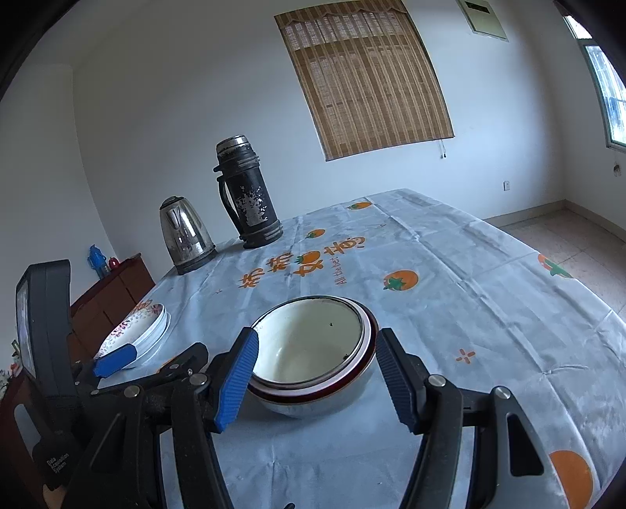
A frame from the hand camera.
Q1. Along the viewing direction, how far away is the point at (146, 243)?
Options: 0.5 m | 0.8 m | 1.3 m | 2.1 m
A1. 2.1 m

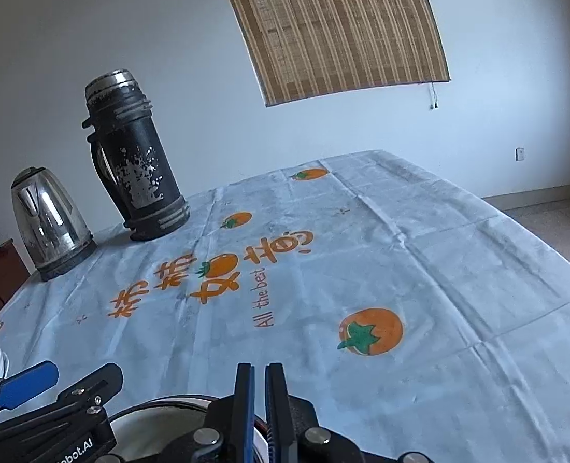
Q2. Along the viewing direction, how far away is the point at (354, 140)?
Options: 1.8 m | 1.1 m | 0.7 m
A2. 1.8 m

